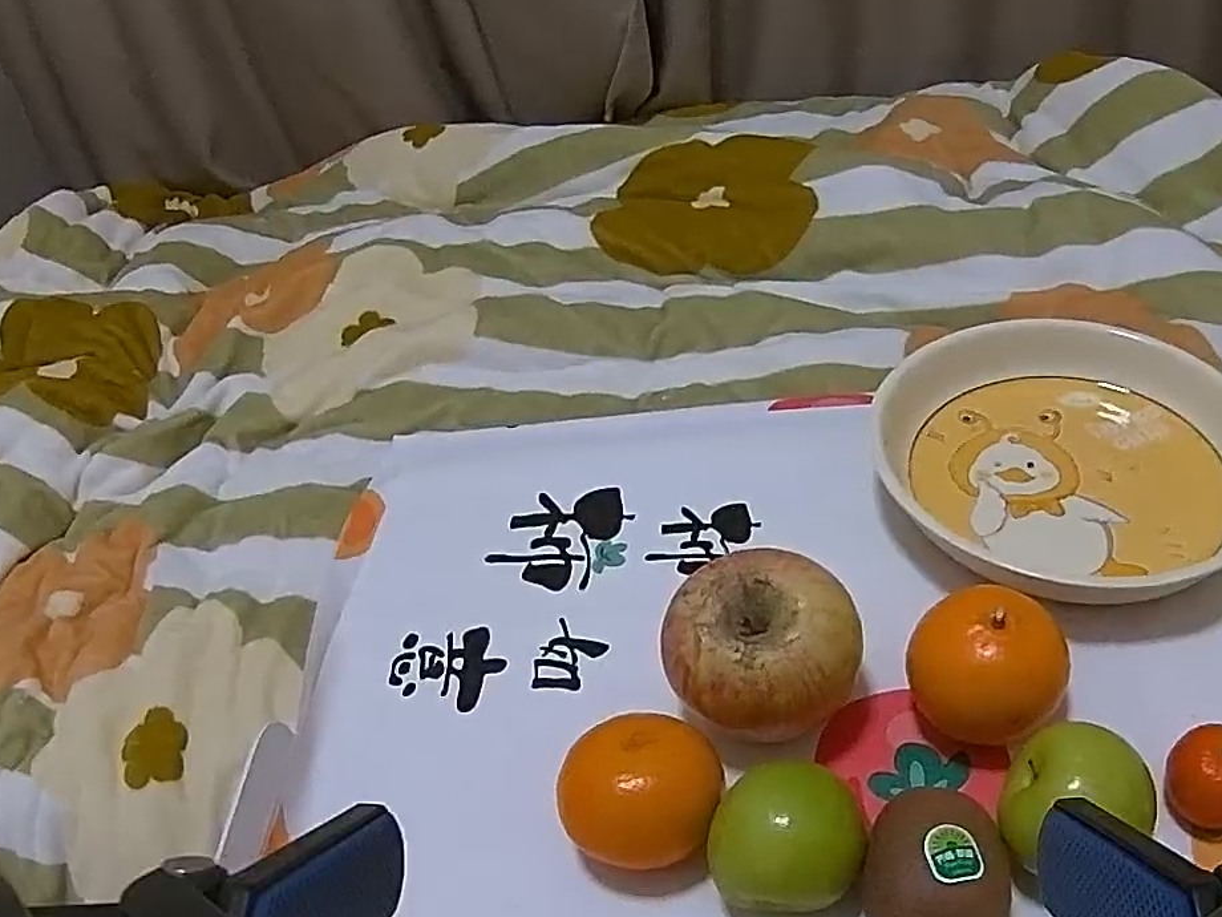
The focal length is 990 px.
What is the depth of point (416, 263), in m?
1.053
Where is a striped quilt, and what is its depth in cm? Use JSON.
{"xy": [185, 380], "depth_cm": 98.6}
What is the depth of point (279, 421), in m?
0.923
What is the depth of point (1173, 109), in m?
1.030
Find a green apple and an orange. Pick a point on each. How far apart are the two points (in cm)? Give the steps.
Green apple: pixel (789, 836), depth ≈ 30.5 cm
Orange: pixel (642, 782), depth ≈ 32.6 cm
Gap in the image plane ≈ 5.0 cm
Depth gap = 32.6 - 30.5 = 2.1 cm
Distance = √(gap in the image plane² + depth gap²) = √(5.0² + 2.1²) = 5.4 cm
